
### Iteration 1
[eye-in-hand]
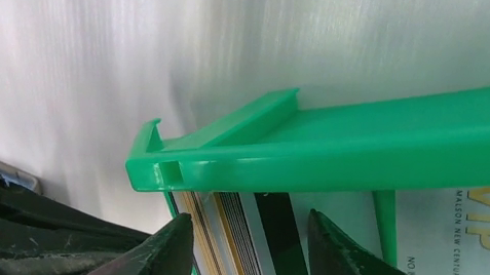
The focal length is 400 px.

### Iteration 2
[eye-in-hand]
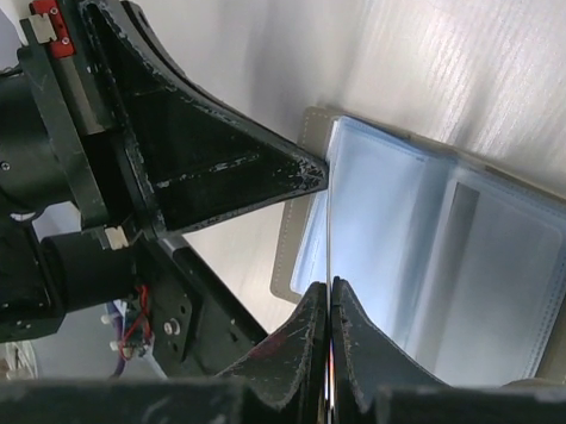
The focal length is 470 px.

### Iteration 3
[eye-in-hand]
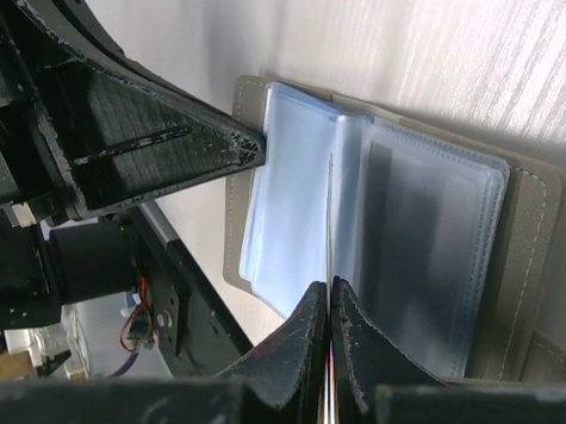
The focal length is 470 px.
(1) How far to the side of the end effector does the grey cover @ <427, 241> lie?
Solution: About 29 mm right, I think.
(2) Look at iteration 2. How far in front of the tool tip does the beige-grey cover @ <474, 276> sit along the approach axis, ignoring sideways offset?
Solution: 22 mm ahead.
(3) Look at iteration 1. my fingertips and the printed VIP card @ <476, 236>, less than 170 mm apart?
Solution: Yes.
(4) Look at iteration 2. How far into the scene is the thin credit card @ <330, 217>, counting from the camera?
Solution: Close to 230 mm.
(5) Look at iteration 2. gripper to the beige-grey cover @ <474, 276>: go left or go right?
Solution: For the beige-grey cover @ <474, 276>, it's right.
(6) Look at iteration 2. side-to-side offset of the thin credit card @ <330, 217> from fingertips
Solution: Approximately 2 mm left.
